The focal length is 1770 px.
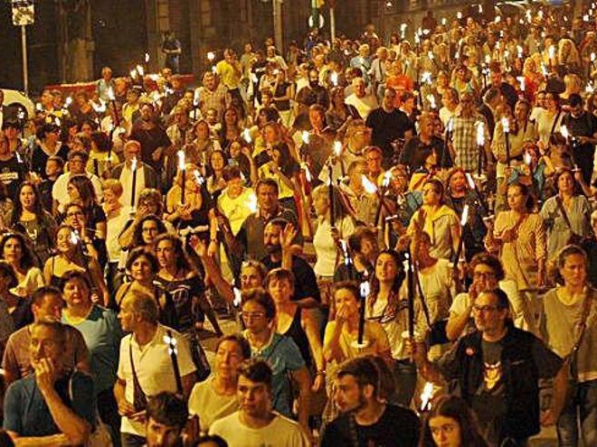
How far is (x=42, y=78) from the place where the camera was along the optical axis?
132 ft

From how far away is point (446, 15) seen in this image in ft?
179

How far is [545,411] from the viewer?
28.8 feet

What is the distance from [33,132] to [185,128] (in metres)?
1.66

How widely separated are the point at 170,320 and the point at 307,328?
0.91 metres

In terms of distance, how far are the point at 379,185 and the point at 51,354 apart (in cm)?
622

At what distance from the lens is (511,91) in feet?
70.0

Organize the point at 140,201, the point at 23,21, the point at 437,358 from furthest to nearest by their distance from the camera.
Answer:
the point at 23,21, the point at 140,201, the point at 437,358

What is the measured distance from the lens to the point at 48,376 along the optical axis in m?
7.78

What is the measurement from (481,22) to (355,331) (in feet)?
115

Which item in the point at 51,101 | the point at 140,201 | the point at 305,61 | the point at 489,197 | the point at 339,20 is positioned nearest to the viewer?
the point at 140,201

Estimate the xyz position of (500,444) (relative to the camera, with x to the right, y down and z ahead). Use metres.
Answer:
(0.95, 1.04, 8.32)

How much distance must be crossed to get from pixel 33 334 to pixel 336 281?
372 cm

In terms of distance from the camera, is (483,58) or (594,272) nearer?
(594,272)

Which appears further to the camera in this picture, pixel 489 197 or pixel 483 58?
pixel 483 58

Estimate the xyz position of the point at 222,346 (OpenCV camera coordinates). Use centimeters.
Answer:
(-35, 56, 803)

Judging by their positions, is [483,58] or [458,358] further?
[483,58]

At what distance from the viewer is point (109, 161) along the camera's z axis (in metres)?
17.0

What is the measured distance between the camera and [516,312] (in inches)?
385

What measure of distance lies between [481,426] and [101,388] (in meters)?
2.13

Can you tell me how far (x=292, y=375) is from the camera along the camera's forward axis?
869 cm

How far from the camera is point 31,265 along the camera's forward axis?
429 inches

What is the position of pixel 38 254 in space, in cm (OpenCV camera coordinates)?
(-192, 23, 1309)
